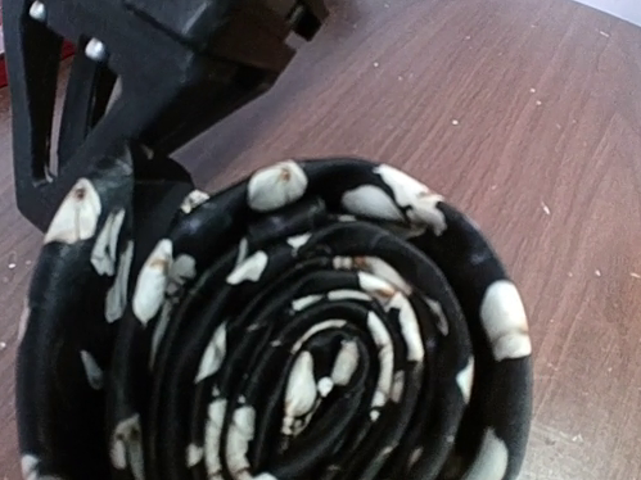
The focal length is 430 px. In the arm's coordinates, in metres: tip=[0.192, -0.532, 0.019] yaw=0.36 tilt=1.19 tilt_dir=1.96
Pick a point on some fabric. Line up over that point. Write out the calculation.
Fabric: pixel (294, 344)
Going straight down, the gripper lands at: (278, 446)
Offset right in the image ≈ 0.007 m
Offset up in the image ≈ 0.007 m
Image right, in the arm's axes = (cos(yaw), sin(yaw)) = (cos(0.36), sin(0.36)) = (0.936, 0.352)
Image up, in the arm's axes = (-sin(yaw), cos(yaw)) = (-0.352, 0.936)
Move = offset right · image right + offset up · image up = 0.007 · (0.936, 0.352) + 0.007 · (-0.352, 0.936) = (0.004, 0.009) m
Target = tip + move = (0.192, -0.532) + (0.004, 0.009) = (0.196, -0.523) m
Distance to move = √(0.004² + 0.009²) = 0.010 m
Lined up before the move (within 0.02 m)? 0.010 < 0.02, so yes
